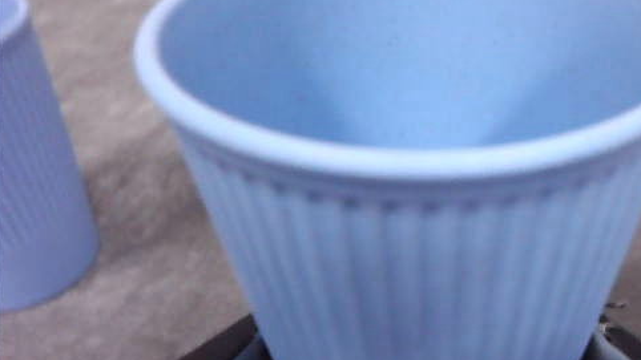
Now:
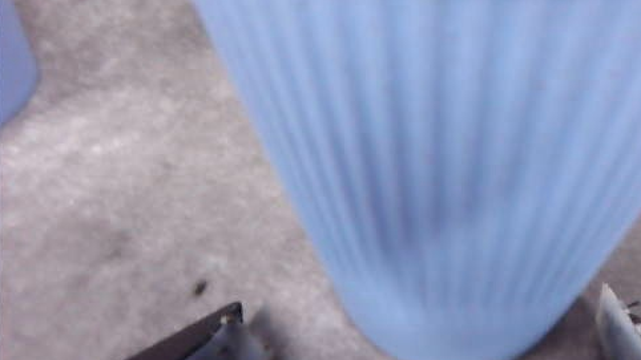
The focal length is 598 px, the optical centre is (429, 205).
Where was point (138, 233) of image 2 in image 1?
[184, 342]
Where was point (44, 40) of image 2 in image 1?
[100, 216]
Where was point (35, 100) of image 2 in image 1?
[100, 258]
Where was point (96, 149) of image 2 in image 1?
[147, 289]
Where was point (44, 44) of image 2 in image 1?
[101, 219]
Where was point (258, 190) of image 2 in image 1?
hidden
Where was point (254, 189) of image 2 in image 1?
hidden
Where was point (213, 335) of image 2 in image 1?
on the gripper
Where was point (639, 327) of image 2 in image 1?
on the gripper
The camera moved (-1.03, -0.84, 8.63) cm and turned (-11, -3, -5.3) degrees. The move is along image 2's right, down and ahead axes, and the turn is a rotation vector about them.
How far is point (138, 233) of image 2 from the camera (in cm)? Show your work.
Match in image 1: (184, 342)
Lens distortion: small
With the camera's turn undone = (184, 342) rotated by (11, 3, 5.3) degrees = (219, 203)
Disparity in x = 219 − 138 = 81 px
Pixels from centre = 219 − 429 = -210 px
Depth = (focal length × move right − pixels from centre × move ahead) ÷ disparity = (598 × (-1.03) − (-210) × 8.63) ÷ 81 = (-615.94 − (-1812.3)) ÷ 81 = 1196.36 ÷ 81 = 14.8 cm
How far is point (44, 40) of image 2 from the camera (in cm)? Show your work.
Match in image 1: (100, 216)
Lens distortion: small
With the camera's turn undone = (100, 216) rotated by (11, 3, 5.3) degrees = (139, 72)
Disparity in x = 139 − 44 = 95 px
Pixels from centre = 139 − 429 = -290 px
Depth = (focal length × move right − pixels from centre × move ahead) ÷ disparity = (598 × (-1.03) − (-290) × 8.63) ÷ 95 = (-615.94 − (-2502.7)) ÷ 95 = 1886.76 ÷ 95 = 19.9 cm
